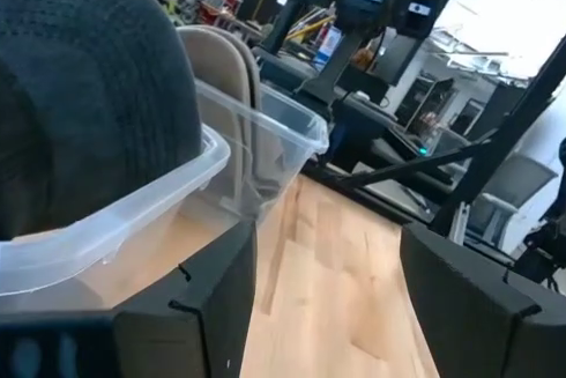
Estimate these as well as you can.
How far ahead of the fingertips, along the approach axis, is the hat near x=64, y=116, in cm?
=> 7.2 cm more.
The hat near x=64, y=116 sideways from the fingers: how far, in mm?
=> About 119 mm left, I think.
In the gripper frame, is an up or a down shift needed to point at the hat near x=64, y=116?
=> It's up.
